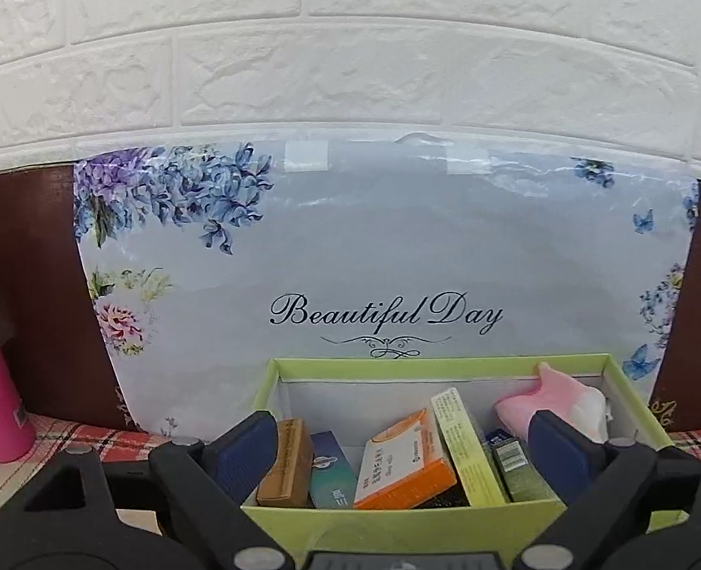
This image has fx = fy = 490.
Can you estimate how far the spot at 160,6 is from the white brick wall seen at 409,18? Somewhere around 18.2 centimetres.
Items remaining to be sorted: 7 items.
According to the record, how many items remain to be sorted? 7 items
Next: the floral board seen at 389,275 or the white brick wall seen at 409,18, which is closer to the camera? Going with the white brick wall.
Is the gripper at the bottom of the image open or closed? Open
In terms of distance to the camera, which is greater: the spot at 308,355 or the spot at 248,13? The spot at 308,355 is further.
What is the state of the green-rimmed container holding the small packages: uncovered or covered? Uncovered
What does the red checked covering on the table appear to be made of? Fabric
